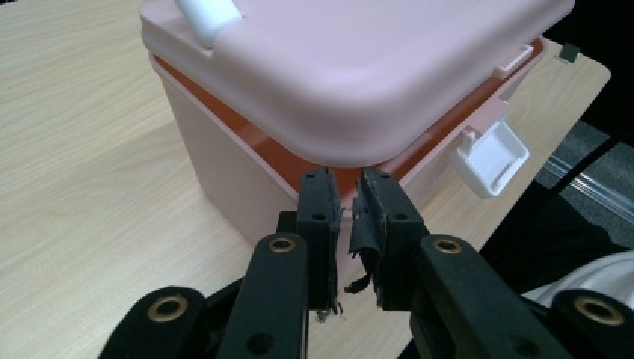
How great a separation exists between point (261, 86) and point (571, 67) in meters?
0.51

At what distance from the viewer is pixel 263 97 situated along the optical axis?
4.02 inches

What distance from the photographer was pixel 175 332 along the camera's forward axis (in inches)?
2.07

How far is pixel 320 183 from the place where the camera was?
9.6 cm

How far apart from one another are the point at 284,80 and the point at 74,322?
0.22m

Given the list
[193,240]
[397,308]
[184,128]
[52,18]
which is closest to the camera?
[397,308]

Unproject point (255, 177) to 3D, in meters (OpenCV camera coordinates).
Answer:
(-0.028, -0.001, 0.149)

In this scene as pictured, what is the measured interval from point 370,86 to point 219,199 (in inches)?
7.06

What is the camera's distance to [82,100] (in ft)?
1.06

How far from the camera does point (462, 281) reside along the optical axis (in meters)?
0.06

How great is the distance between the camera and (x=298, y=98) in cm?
9.1

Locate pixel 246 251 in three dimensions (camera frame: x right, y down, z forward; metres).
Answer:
(-0.053, 0.054, 0.245)

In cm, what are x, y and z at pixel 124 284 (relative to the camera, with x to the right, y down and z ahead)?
(-13.2, 7.2, 22.4)

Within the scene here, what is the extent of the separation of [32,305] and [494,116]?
11.85 inches

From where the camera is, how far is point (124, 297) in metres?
0.22

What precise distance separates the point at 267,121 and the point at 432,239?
0.07m

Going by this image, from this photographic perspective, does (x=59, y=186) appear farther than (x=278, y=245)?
Yes

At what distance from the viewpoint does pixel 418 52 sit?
0.10 m

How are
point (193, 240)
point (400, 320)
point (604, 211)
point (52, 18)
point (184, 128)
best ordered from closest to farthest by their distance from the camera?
point (184, 128), point (400, 320), point (193, 240), point (52, 18), point (604, 211)

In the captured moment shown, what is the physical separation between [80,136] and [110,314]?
0.17 m

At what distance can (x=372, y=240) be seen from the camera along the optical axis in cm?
8.2

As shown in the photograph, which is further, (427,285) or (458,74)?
(458,74)

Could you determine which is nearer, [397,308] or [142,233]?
[397,308]
